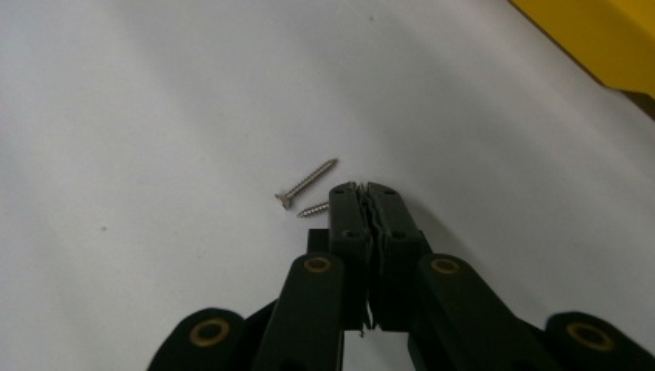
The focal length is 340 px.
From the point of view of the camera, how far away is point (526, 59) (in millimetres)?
118

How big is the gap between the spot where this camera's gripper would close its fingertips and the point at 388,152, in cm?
2.3

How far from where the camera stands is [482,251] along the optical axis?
107 millimetres

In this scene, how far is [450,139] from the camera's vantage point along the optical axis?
11.6 cm

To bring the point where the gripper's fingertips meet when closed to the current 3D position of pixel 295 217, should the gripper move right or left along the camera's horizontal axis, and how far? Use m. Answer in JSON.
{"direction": "left", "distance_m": 0.020}

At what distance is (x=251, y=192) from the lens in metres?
0.121

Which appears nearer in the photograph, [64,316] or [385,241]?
[385,241]

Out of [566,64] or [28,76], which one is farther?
[28,76]

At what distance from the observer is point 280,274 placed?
0.374 feet

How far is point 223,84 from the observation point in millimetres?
131

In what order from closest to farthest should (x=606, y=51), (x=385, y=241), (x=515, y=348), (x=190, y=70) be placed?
1. (x=515, y=348)
2. (x=385, y=241)
3. (x=606, y=51)
4. (x=190, y=70)

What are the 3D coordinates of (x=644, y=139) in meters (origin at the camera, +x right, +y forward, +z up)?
(0.102, 0.108, 0.015)

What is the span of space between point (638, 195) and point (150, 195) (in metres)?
0.165

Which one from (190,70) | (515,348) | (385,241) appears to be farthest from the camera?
(190,70)

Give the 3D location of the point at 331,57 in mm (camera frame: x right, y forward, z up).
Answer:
(2, 128, 48)

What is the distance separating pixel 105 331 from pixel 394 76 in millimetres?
137

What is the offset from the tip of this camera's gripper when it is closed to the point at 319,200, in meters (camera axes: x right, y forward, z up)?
(-0.012, 0.005, 0.001)

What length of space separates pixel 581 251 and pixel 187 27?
16.6 cm

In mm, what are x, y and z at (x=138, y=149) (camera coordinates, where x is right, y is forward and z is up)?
(-74, 130, 14)

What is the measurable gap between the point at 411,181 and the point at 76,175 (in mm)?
128

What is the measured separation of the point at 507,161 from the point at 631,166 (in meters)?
0.037

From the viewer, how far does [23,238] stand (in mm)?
128

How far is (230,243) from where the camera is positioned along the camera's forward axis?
0.387ft

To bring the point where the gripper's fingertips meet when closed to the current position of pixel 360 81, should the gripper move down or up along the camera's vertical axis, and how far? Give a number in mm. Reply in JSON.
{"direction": "up", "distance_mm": 45}

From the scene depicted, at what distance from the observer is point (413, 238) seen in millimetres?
72
